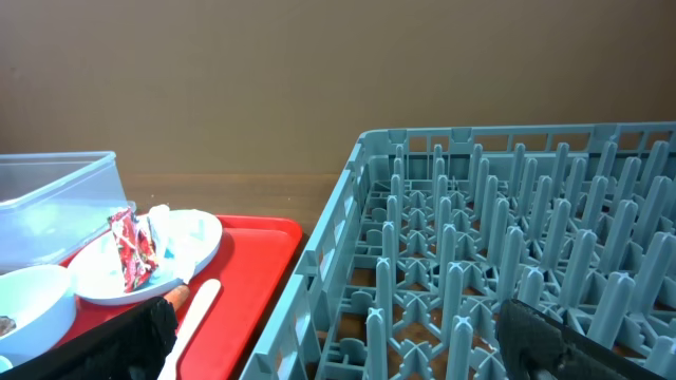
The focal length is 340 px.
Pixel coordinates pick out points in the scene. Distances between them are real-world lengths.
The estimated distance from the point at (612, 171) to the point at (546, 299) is 0.272 m.
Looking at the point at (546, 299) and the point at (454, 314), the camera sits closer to the point at (454, 314).
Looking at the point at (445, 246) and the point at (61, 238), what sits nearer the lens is the point at (445, 246).
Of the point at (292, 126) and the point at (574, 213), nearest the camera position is the point at (574, 213).
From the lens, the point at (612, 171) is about 0.467 m away.
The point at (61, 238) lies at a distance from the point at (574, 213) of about 0.686 m.
